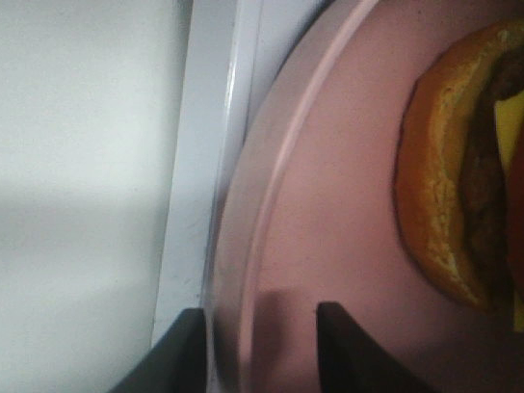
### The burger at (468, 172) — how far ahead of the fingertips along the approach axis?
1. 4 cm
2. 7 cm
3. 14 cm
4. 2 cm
1

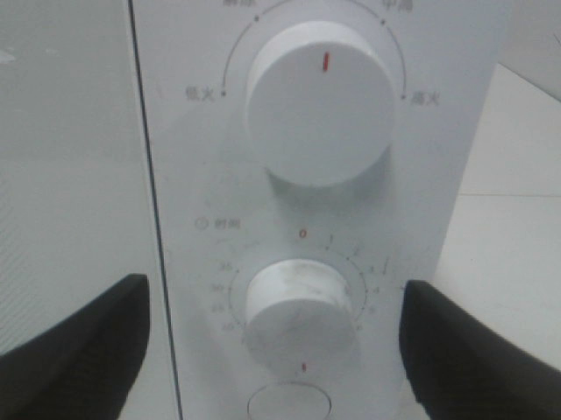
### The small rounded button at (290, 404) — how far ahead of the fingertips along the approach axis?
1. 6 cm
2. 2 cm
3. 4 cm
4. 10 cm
3

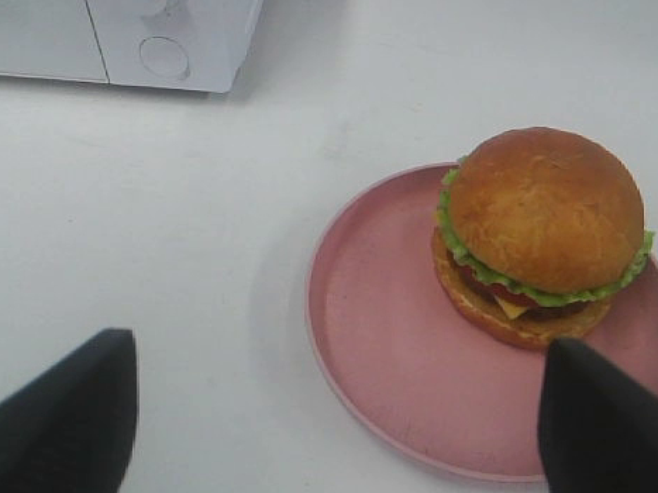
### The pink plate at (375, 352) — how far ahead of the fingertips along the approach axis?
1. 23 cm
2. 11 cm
1

